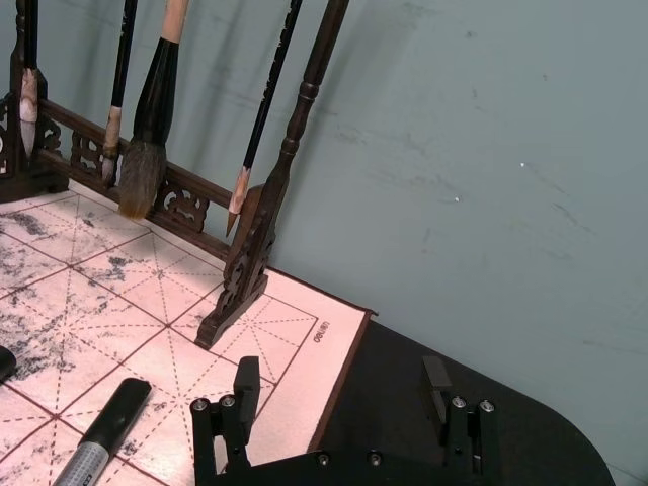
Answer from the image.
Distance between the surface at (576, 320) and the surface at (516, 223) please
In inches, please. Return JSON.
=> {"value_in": 4.5}
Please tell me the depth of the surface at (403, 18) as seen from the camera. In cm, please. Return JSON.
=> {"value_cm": 33.8}
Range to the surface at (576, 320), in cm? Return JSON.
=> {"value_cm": 38.3}
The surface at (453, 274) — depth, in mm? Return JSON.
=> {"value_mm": 402}
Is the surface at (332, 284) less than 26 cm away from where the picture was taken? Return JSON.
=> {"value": false}
